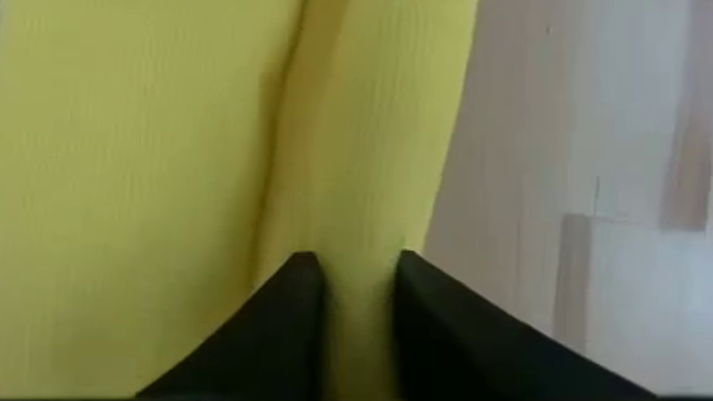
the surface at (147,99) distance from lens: 11.4 cm
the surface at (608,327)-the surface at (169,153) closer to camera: The surface at (169,153)
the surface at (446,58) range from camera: 10.4 cm
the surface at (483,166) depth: 14.9 cm
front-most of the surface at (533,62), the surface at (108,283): The surface at (108,283)
